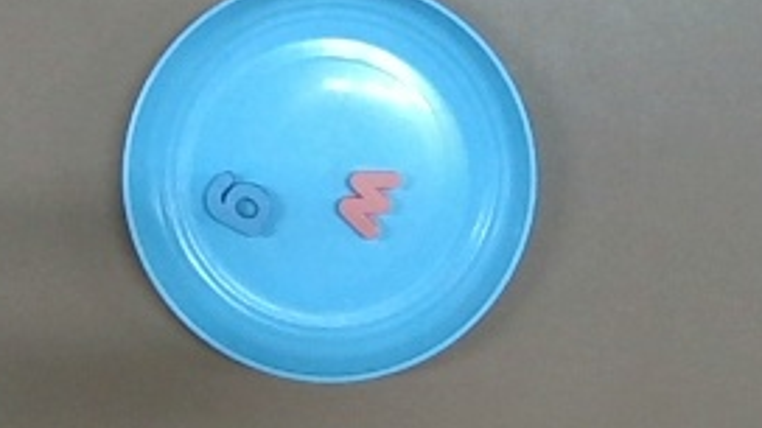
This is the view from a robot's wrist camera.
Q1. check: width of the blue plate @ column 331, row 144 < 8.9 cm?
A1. no

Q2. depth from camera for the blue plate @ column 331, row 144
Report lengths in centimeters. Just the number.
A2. 53.3

